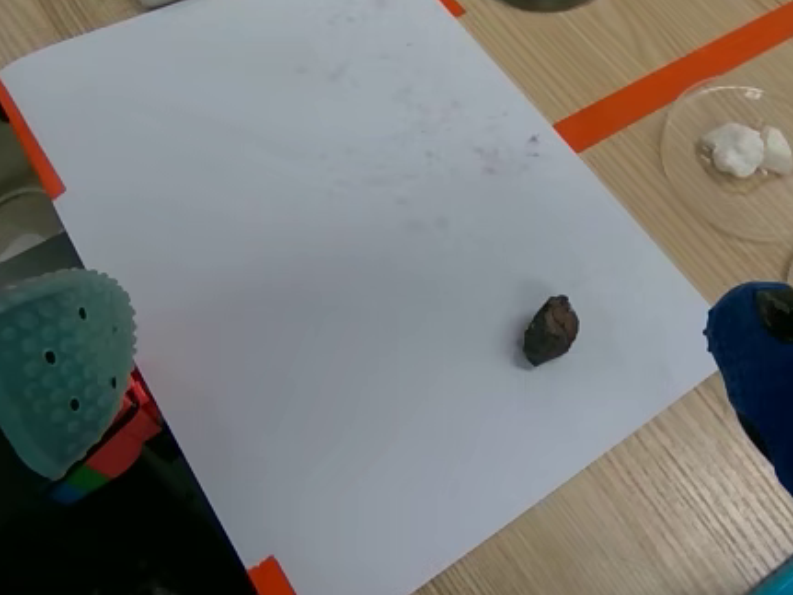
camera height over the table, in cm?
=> approximately 27.6 cm
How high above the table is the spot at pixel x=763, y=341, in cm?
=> approximately 18.4 cm
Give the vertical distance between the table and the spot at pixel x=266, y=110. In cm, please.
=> approximately 0.0 cm
